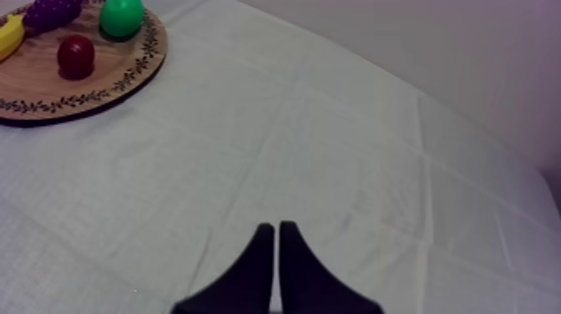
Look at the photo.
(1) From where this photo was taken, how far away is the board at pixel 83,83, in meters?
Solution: 0.358 m
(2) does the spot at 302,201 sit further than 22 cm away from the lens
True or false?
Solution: true
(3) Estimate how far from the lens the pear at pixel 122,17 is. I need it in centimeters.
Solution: 40.5 cm
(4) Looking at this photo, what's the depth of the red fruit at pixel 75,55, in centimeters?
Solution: 33.7 cm
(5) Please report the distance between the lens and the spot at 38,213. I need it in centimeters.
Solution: 24.0 cm
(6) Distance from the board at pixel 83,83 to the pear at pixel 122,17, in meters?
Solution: 0.123 m
